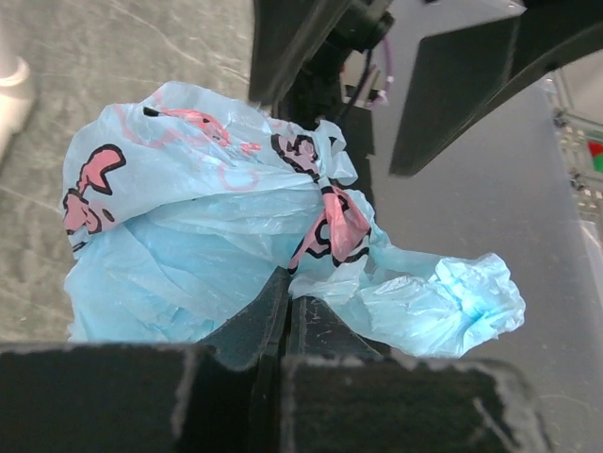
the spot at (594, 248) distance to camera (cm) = 61.9
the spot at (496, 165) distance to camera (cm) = 59.1
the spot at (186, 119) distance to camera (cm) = 16.0
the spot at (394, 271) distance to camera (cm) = 14.8
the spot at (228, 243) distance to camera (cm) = 15.1
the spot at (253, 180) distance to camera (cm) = 14.5
